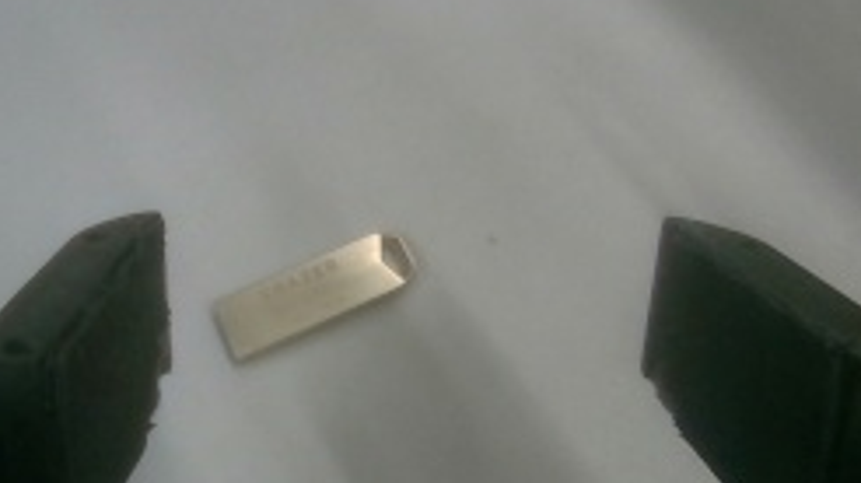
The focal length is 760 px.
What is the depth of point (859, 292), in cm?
14.4
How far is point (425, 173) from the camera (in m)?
0.155
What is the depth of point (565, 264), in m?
0.147
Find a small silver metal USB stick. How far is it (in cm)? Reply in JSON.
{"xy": [316, 295], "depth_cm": 14.5}
